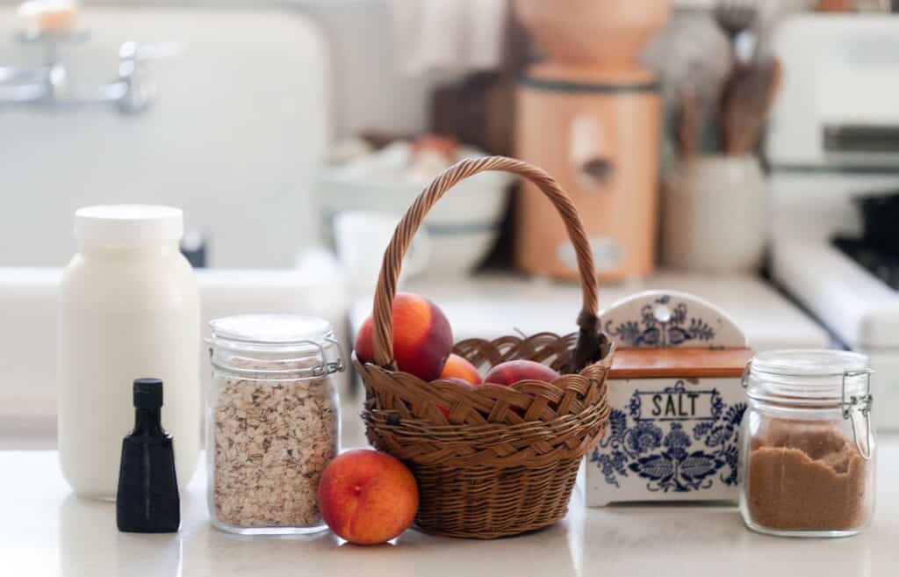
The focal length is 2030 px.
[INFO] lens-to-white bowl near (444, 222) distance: 2.75 meters
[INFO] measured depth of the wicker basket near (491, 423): 1.50 meters
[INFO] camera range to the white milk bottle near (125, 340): 1.58 meters
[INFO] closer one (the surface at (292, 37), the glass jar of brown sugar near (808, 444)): the glass jar of brown sugar near (808, 444)
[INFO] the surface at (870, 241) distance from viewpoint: 2.78 meters
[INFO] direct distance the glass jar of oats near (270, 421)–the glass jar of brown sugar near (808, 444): 0.41 meters
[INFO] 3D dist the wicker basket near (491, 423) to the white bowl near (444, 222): 1.27 meters
